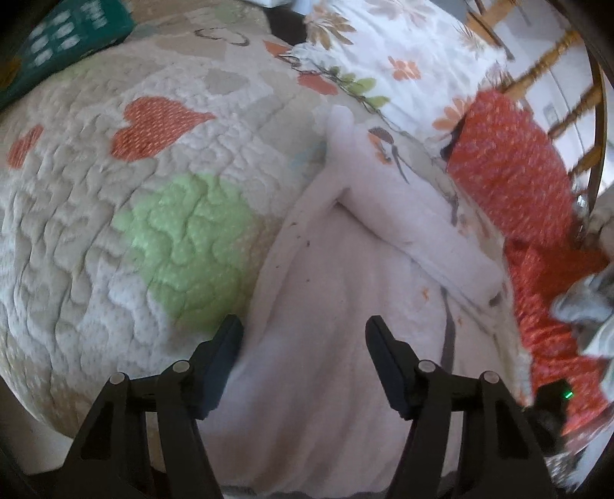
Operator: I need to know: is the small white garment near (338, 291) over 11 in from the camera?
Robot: no
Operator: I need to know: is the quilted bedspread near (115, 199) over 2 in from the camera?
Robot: yes
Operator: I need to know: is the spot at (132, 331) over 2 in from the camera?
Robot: yes
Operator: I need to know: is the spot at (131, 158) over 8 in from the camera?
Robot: no
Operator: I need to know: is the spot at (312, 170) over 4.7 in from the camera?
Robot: yes
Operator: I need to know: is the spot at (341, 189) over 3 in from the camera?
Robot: yes
